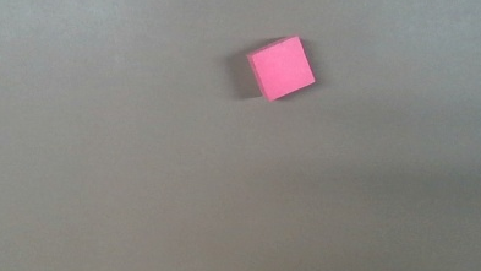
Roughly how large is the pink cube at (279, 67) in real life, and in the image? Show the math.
Physical size ~ 6.4 cm
Edge pixels: (255, 78), (306, 57)
Apparent size = sqrt((306 - 255)**2 + (78 - 57)**2) = 55 px
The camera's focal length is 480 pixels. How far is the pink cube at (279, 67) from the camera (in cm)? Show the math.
Depth = focal length * physical size / apparent size = 480 * 6.4 / 55 = 55.9 cm
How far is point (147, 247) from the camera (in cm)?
65.8
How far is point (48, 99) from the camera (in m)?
0.627
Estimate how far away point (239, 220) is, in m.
0.648
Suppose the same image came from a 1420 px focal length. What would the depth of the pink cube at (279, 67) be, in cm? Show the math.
Depth = focal length * physical size / apparent size = 1420 * 6.4 / 55 = 165.2 cm
